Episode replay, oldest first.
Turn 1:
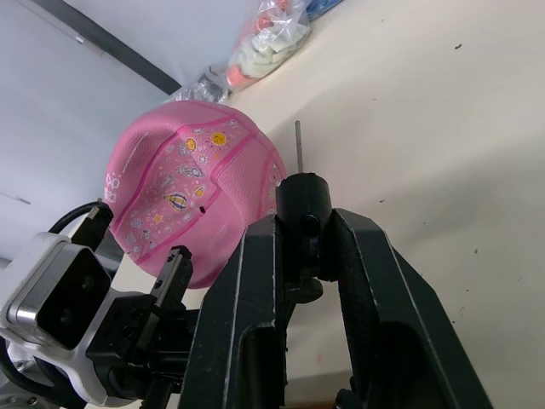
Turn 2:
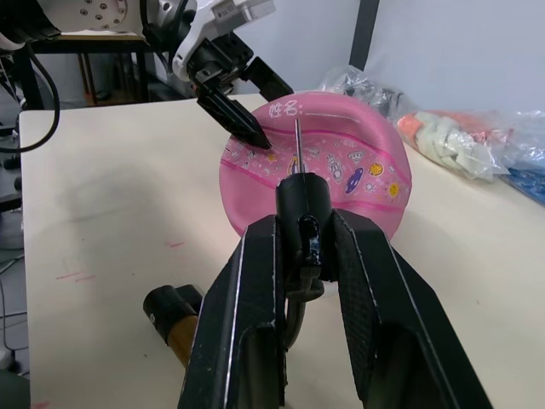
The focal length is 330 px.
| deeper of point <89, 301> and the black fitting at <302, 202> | point <89, 301> |
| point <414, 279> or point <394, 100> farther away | point <394, 100> |
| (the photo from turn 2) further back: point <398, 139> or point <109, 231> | point <109, 231> |
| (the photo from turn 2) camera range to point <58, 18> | 280mm |
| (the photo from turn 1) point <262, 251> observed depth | 76mm |
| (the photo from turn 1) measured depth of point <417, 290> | 65mm |
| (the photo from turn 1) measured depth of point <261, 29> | 575mm |
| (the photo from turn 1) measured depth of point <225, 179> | 249mm |
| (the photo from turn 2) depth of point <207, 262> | 328mm |
